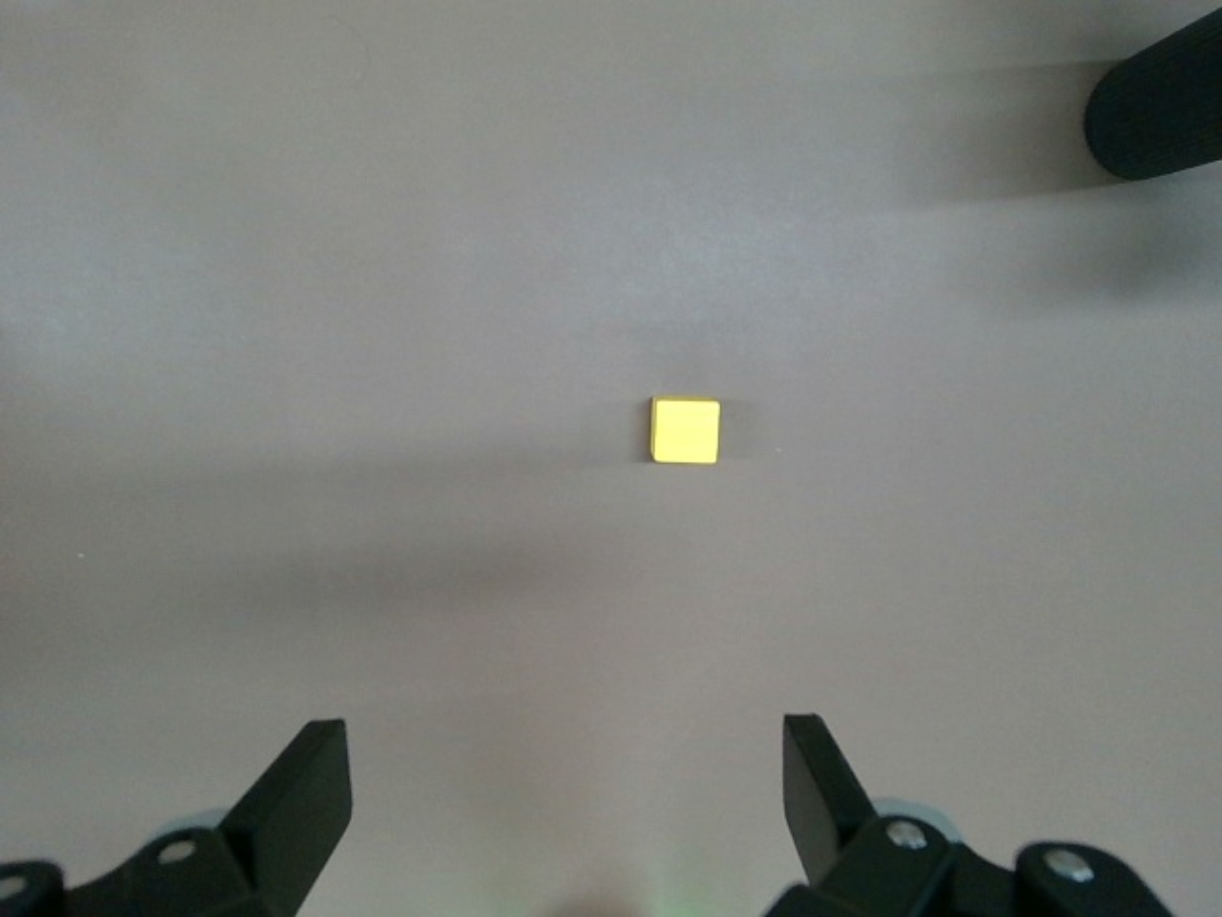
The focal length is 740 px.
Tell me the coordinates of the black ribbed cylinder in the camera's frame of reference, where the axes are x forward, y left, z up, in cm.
(52.7, -38.8, 25.3)
